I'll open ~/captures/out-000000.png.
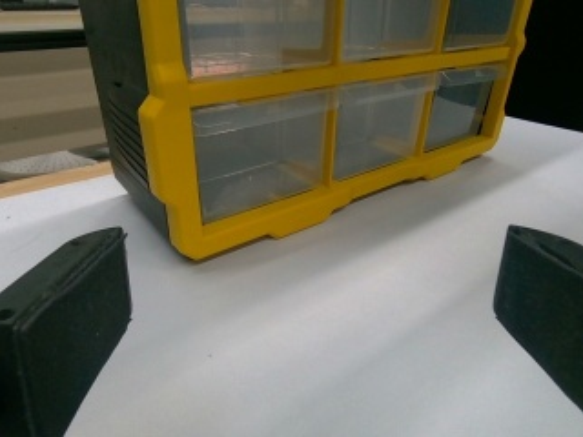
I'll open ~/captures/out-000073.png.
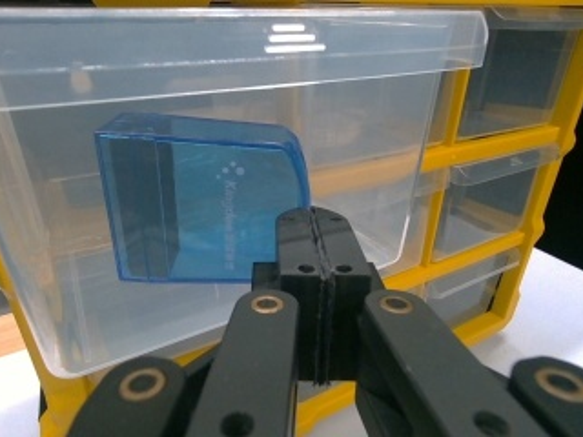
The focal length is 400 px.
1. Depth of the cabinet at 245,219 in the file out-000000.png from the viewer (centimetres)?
Roughly 28 cm
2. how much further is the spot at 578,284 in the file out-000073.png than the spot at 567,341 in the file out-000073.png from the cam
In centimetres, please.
Roughly 8 cm
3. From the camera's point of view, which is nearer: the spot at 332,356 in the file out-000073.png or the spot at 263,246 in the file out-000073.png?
The spot at 332,356 in the file out-000073.png
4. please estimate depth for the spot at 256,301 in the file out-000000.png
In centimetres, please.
Roughly 24 cm
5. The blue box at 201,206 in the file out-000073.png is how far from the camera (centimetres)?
Roughly 13 cm
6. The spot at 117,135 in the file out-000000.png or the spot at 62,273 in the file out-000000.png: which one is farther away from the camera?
The spot at 117,135 in the file out-000000.png
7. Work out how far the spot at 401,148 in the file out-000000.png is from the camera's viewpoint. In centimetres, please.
Roughly 38 cm
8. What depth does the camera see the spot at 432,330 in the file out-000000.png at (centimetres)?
Roughly 23 cm
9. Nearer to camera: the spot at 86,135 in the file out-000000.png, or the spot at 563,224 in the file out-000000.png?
The spot at 563,224 in the file out-000000.png
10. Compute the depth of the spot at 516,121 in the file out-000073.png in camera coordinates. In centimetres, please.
Roughly 30 cm
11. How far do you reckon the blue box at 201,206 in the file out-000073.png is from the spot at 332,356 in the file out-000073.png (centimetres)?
Roughly 7 cm
